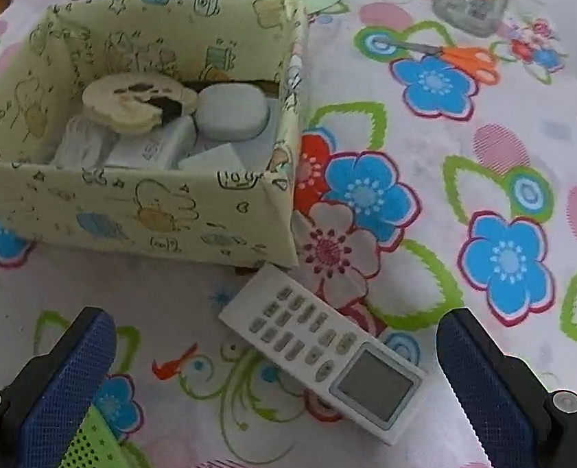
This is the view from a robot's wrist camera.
3D dist point (283,435) to point (3,315) ... 8.0 inches
the pale green patterned box at (142,207) depth ... 7.6 inches
the white remote at (324,362) distance from viewpoint ... 8.7 inches
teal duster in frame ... N
